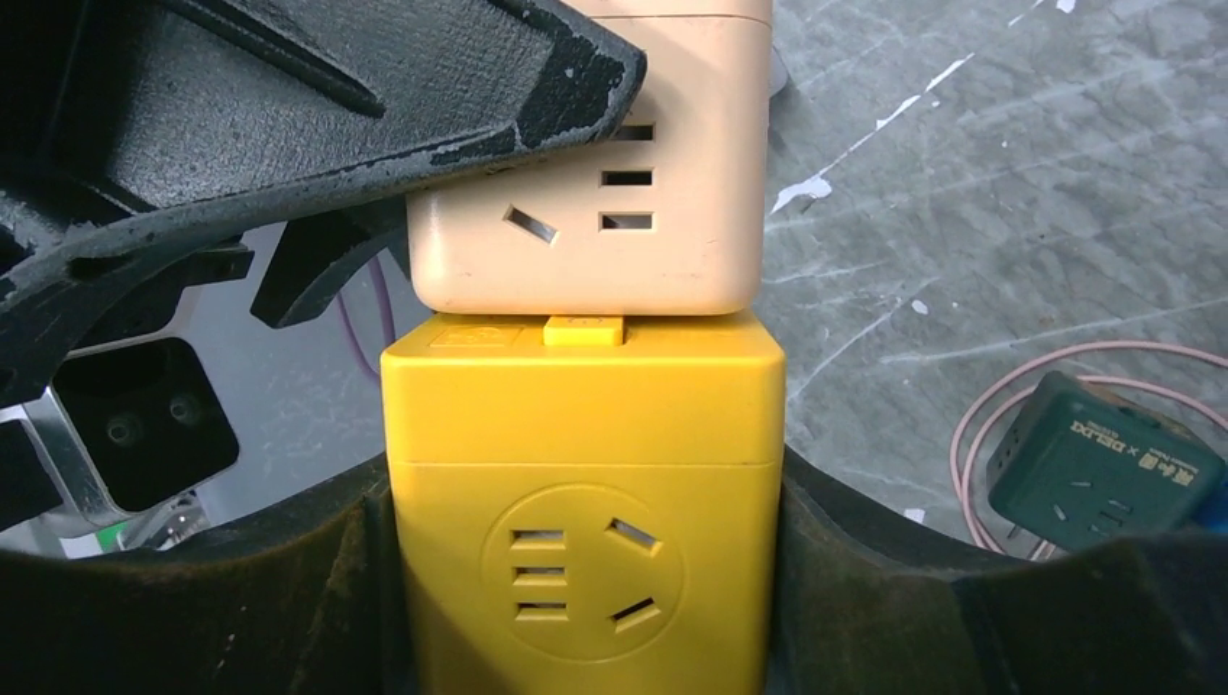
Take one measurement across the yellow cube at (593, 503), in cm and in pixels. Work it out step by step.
True size ~ 5.6 cm
Opposite edges: (396, 503), (776, 503)
Size in the image = 776 - 396 = 380 px
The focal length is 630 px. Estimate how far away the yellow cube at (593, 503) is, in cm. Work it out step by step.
Depth = focal length * true size / size in the image = 630 * 5.6 / 380 = 9.3 cm
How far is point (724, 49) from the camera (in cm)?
8.5
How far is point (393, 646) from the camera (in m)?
0.09
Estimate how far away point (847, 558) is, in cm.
6.7
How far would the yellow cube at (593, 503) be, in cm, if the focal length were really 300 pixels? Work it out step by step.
Depth = focal length * true size / size in the image = 300 * 5.6 / 380 = 4.4 cm
